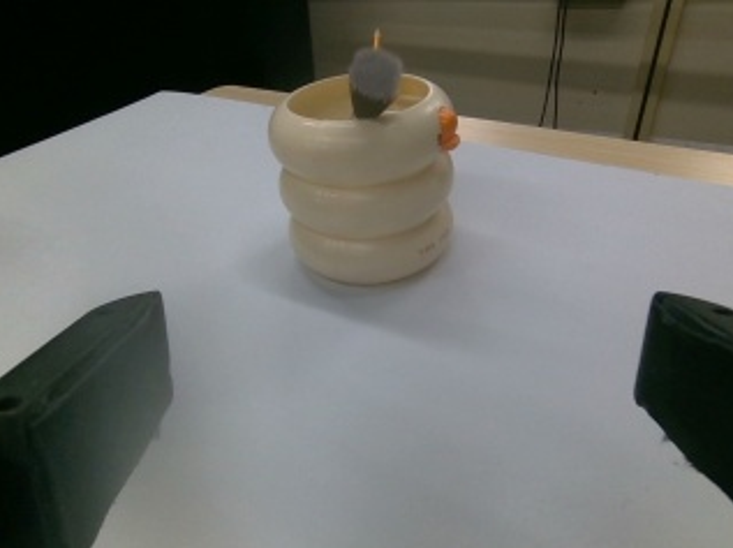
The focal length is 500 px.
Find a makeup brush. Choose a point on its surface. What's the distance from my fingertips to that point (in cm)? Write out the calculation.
Where the fingertips would meet: pixel (397, 314), depth ≈ 11.2 cm
Makeup brush: pixel (378, 63), depth ≈ 22.1 cm
Forward = object depth − fingertip depth = 22.1 − 11.2 = 10.9 cm
Right of the fingertips ≈ 0.0 cm
Down from the fingertips ≈ -10.3 cm
Distance = √(forward² + right² + down²) = √(10.9² + 0.0² + (-10.3)²) = 15.0 cm
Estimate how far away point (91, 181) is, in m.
0.456
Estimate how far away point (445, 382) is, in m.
0.235
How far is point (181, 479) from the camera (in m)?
0.208
